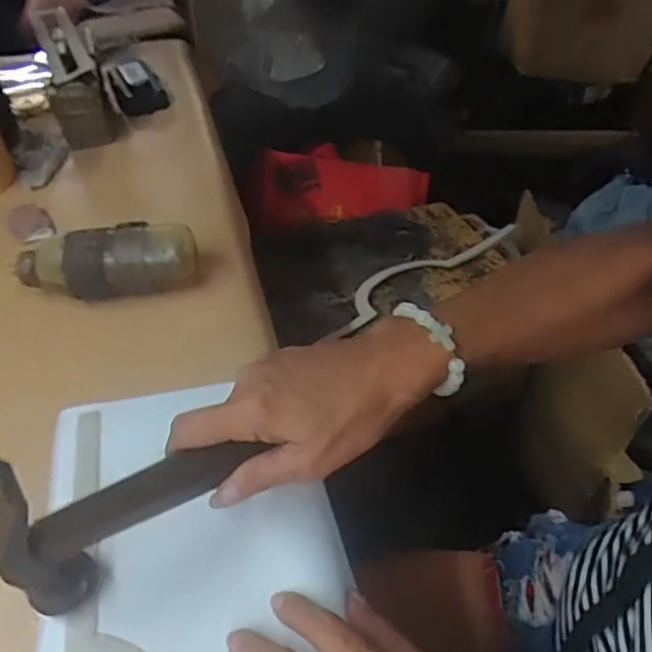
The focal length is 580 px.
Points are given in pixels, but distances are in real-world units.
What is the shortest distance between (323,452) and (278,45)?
0.64 metres

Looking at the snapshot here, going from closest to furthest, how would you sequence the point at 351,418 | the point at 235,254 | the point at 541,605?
the point at 351,418 → the point at 541,605 → the point at 235,254

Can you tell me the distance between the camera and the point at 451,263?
72.1cm

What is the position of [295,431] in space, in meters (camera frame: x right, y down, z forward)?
(-0.014, 0.050, 0.277)

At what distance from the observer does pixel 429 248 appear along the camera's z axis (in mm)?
750

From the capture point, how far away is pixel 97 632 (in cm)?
29.1

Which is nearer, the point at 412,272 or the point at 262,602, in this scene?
the point at 262,602

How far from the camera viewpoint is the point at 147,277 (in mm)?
430

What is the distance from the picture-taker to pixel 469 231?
78.2 cm

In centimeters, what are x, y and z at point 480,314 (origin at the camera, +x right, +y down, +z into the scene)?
(8.2, -0.6, 30.6)

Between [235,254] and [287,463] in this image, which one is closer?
[287,463]

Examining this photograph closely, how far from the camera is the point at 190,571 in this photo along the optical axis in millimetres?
306

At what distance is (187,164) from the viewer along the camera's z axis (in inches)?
23.54

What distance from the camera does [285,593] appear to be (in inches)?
11.65

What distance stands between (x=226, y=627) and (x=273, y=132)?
2.420ft

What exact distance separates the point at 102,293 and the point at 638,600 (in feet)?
1.34

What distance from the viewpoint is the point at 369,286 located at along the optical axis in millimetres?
676

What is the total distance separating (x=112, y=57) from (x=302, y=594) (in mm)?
627

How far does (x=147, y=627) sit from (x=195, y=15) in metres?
1.48

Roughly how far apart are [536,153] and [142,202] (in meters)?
1.04

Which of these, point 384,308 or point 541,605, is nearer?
point 541,605

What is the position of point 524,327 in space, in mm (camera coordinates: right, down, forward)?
(104, 1, 303)

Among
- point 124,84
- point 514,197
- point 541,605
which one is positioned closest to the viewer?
point 541,605
